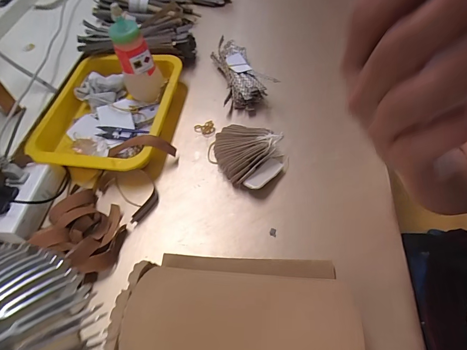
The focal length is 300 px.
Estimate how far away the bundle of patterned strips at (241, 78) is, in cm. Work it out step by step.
Edge pixels: (211, 51), (263, 100)
Real size ≈ 13.0 cm
Size in the image = √((263 - 211)² + (100 - 51)²) = 71 px
Depth = focal length · real size / size in the image = 300 · 13.0 / 71 = 54.9 cm
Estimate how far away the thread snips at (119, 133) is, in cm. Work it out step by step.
Edge pixels: (96, 127), (149, 132)
Real size ≈ 8.8 cm
Size in the image = √((149 - 96)² + (132 - 127)²) = 53 px
Depth = focal length · real size / size in the image = 300 · 8.8 / 53 = 49.8 cm
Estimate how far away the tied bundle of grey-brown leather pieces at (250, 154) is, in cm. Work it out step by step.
Edge pixels: (225, 176), (281, 133)
Real size ≈ 10.5 cm
Size in the image = √((281 - 225)² + (176 - 133)²) = 71 px
Depth = focal length · real size / size in the image = 300 · 10.5 / 71 = 44.4 cm
